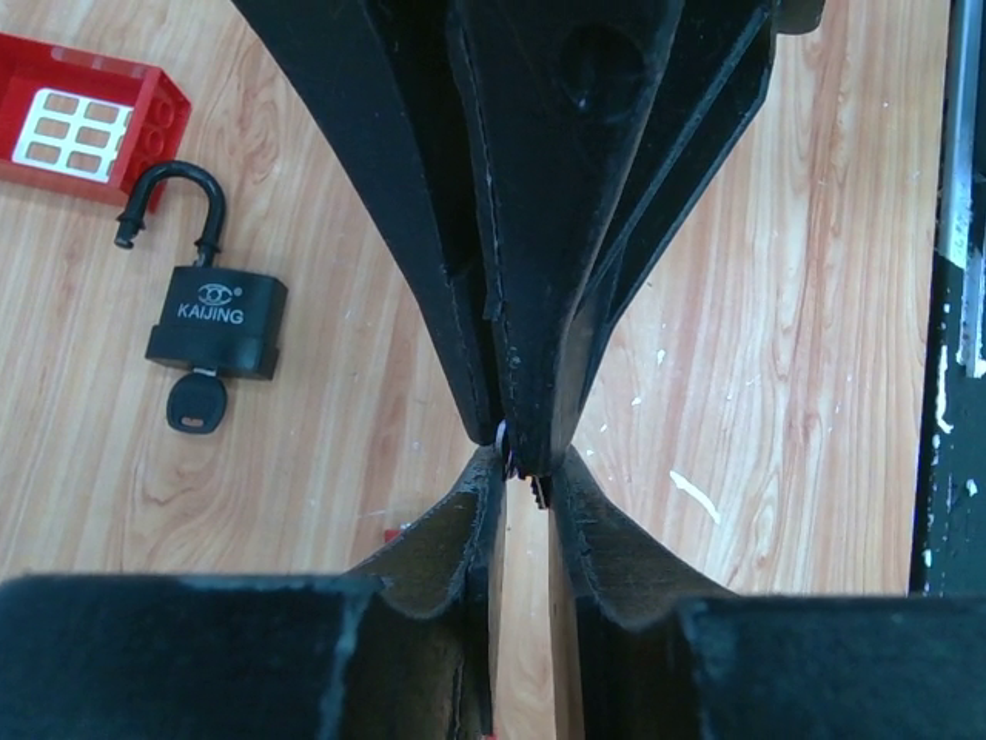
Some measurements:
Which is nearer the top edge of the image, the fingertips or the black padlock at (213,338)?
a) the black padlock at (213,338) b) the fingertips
a)
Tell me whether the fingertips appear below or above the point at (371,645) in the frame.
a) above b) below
a)
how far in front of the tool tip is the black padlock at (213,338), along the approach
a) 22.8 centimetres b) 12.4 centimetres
b)
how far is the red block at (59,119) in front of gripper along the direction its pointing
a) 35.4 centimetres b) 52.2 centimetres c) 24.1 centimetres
c)
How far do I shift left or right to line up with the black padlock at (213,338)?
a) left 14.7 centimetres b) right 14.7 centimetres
a)
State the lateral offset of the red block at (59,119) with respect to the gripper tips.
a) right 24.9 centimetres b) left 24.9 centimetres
b)
